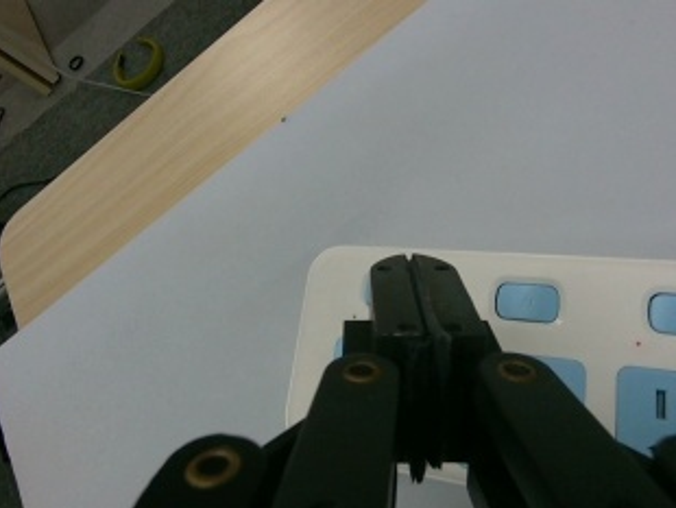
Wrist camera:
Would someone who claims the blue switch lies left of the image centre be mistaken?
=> Yes.
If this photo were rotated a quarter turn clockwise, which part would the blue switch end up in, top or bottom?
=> Bottom.
